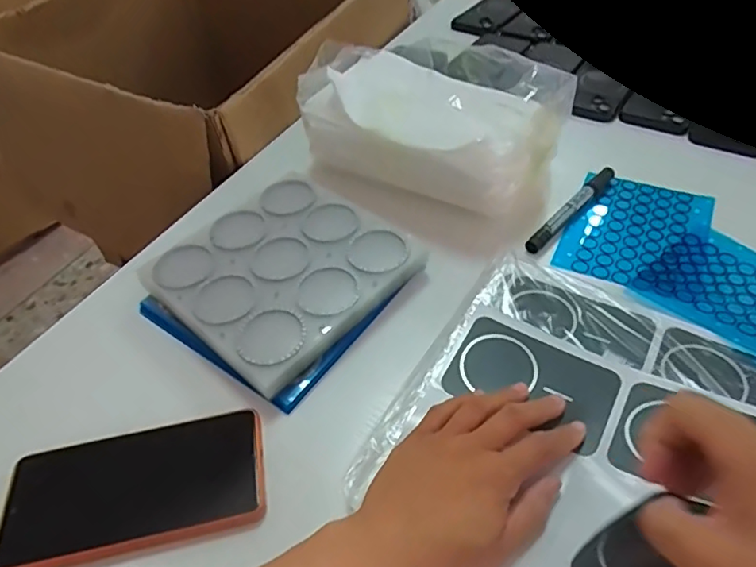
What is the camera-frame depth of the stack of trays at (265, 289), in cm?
46.3
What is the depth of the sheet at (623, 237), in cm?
49.4
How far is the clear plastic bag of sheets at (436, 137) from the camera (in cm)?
53.0
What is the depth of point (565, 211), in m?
0.504
